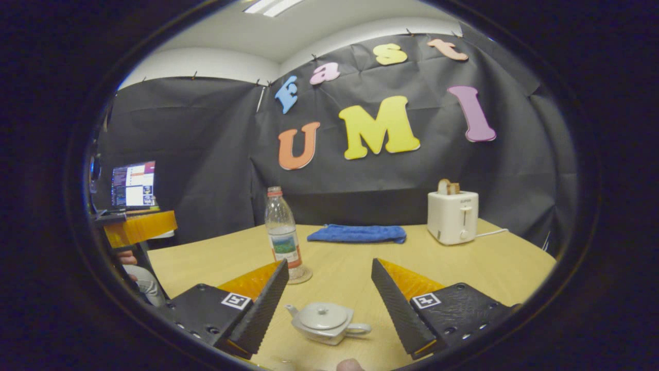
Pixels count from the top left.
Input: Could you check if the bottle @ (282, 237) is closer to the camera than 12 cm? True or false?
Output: false
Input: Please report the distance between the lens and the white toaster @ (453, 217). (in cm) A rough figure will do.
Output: 34 cm
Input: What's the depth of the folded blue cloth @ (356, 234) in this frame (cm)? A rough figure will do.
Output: 54 cm
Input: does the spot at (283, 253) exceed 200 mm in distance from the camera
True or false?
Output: true
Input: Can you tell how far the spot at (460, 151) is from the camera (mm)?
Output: 469 mm
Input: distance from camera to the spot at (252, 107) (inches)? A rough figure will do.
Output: 44 in
